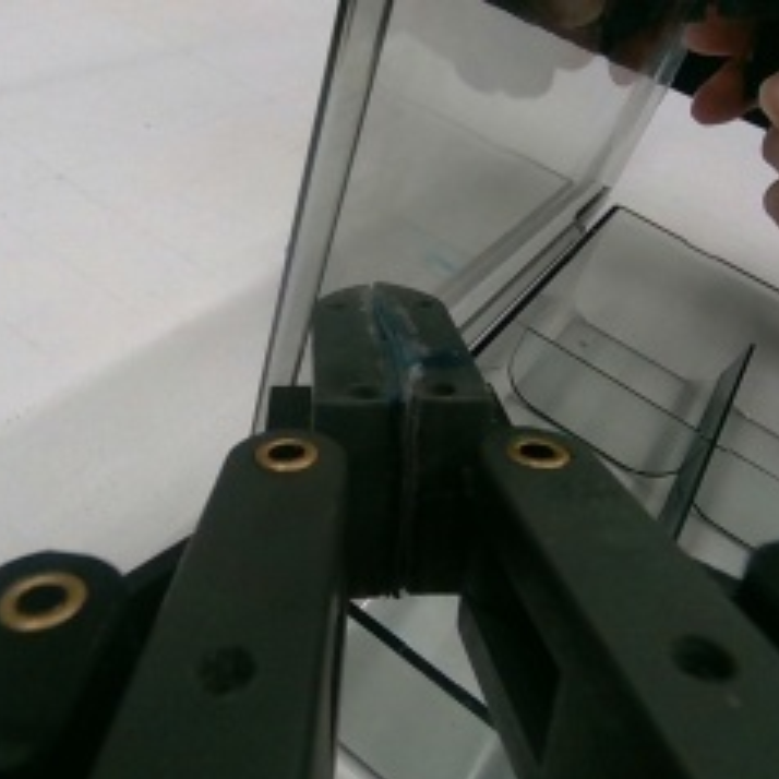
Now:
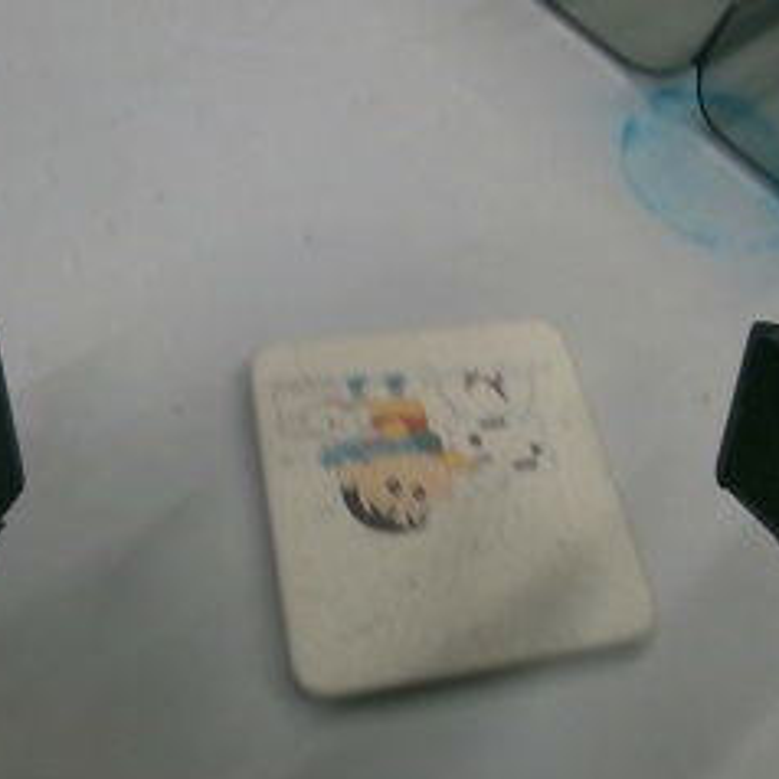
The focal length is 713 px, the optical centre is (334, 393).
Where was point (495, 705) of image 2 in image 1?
out of view
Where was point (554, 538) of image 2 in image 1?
out of view
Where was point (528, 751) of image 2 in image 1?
out of view
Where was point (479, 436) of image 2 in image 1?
out of view
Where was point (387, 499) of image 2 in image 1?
out of view
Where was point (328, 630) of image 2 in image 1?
out of view
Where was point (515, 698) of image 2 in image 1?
out of view
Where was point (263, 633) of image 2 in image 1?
out of view
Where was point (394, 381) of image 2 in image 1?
out of view
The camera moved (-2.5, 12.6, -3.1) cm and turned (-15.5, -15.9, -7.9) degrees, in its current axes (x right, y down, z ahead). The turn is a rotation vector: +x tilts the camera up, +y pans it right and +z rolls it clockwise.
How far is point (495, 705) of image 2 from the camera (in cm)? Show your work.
In image 1: out of view, so can't triangulate
Estimated depth ≈ 10.9 cm
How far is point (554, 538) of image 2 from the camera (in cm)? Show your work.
In image 1: out of view, so can't triangulate
Estimated depth ≈ 11.9 cm
